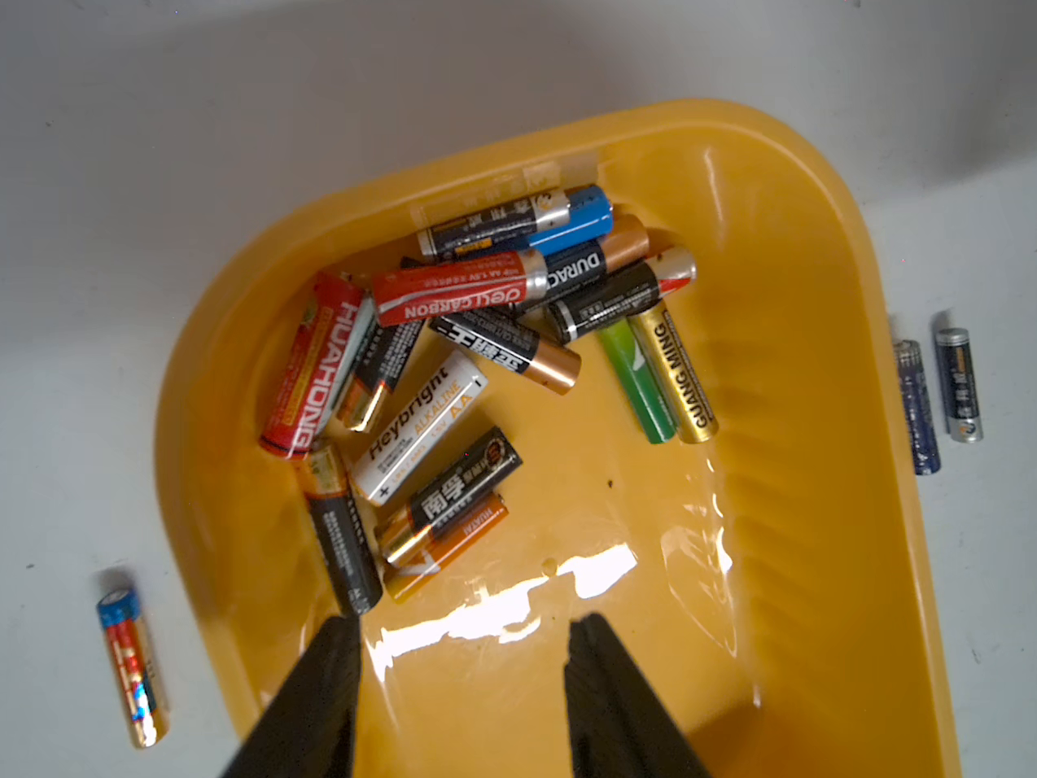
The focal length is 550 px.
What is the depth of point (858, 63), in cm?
19.7
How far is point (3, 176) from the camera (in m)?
0.15
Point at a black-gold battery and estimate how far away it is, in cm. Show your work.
Pixel: (657, 334)
Endpoints: (646, 310), (704, 441)
Size in the image = √((704 − 646)² + (441 − 310)²) = 143 px
True size ≈ 4.6 cm
Depth = focal length × true size / size in the image = 550 × 4.6 / 143 = 17.7 cm
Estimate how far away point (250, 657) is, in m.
0.11
